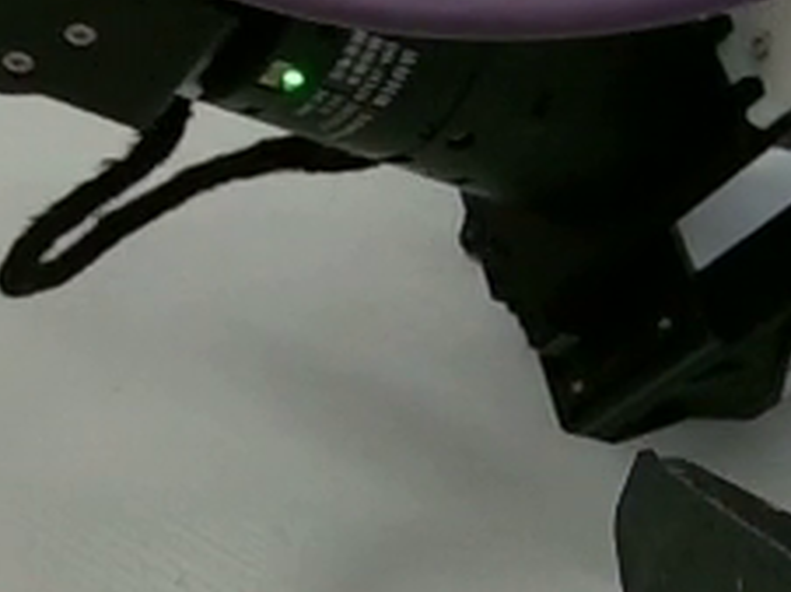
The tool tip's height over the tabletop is 25.5 cm.
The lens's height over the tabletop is 38.3 cm.
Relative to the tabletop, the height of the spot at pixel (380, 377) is 0.0 cm.
